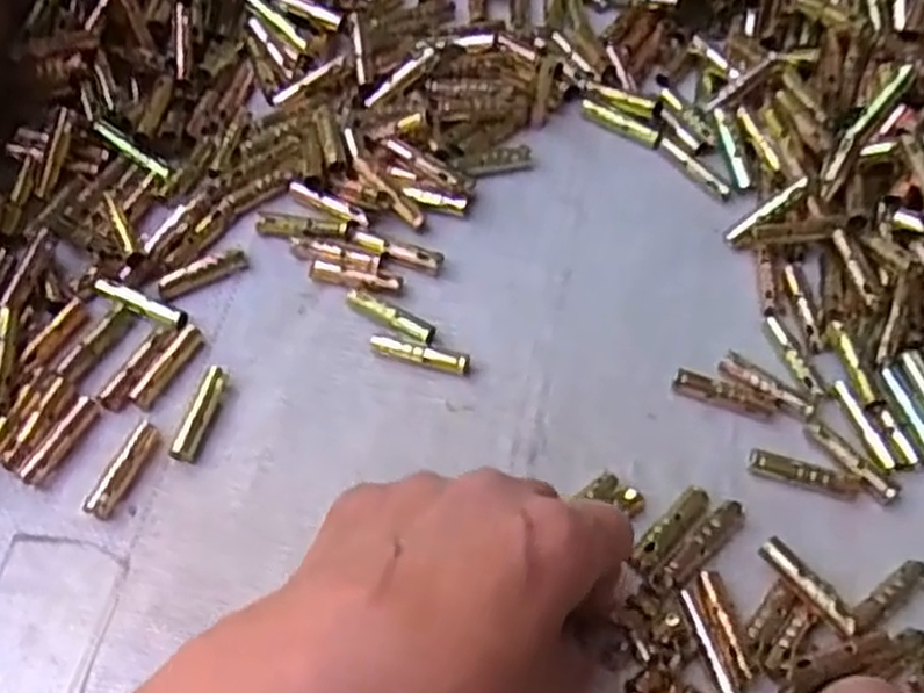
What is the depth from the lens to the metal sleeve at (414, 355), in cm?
36.9
